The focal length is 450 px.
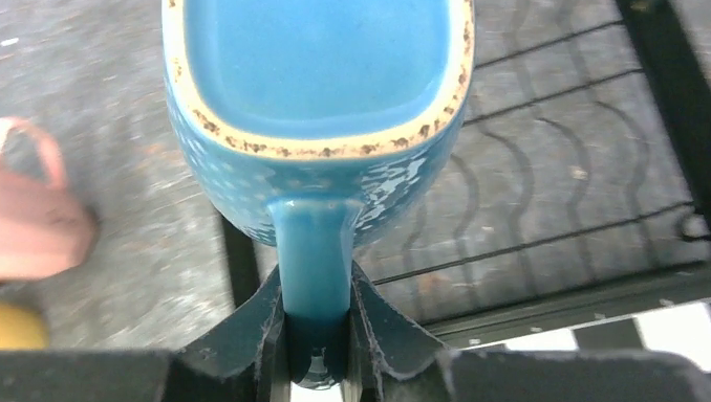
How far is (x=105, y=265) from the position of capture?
369 millimetres

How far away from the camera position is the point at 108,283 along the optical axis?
14.36 inches

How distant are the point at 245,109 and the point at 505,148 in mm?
256

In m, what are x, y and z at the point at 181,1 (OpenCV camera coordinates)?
(-0.032, -0.036, 0.081)

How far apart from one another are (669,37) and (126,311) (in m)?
0.417

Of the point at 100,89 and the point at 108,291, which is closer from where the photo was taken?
the point at 108,291

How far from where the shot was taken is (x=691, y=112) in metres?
0.268

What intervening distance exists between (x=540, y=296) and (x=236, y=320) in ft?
0.781

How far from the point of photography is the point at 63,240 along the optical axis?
33.0cm

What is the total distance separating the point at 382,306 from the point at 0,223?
293mm

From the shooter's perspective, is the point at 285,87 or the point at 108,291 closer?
the point at 285,87

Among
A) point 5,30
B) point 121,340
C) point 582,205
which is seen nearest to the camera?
point 582,205

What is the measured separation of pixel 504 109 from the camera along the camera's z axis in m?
0.313

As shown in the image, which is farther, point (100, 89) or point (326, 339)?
point (100, 89)

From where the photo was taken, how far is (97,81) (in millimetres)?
409

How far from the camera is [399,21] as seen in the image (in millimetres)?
86

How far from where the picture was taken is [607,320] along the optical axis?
263 millimetres

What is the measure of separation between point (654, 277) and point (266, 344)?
0.267 metres

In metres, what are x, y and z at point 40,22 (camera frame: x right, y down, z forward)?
(-0.316, -0.180, 0.437)

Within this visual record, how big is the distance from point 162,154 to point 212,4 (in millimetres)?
329

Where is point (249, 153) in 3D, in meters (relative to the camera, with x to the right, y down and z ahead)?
(-0.019, -0.008, 0.079)

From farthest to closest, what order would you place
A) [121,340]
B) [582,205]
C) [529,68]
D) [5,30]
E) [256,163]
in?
[5,30] > [121,340] > [529,68] > [582,205] > [256,163]

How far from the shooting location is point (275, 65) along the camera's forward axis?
0.271 ft
